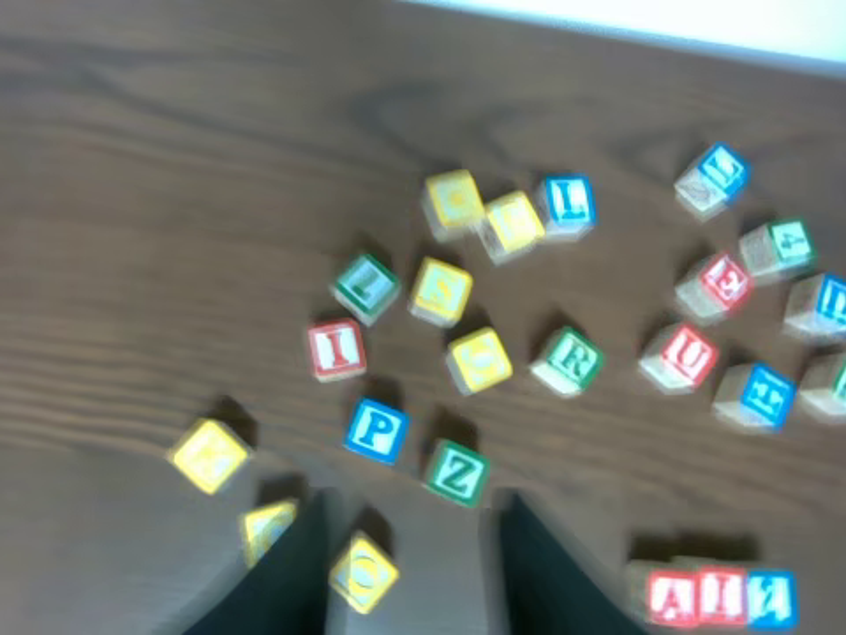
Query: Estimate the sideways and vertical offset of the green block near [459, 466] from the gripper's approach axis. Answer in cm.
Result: 2.9 centimeters to the right and 15.2 centimeters down
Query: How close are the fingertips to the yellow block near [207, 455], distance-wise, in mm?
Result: about 254 millimeters
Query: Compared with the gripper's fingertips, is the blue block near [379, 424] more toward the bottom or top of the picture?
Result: top
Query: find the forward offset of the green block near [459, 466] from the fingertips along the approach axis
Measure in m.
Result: about 0.190 meters
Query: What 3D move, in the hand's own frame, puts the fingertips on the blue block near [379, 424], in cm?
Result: 1.7 centimeters to the left, 13.0 centimeters down and 20.1 centimeters forward
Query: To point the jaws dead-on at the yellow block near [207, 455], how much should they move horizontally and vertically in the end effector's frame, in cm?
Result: 11.3 centimeters to the left and 13.7 centimeters down
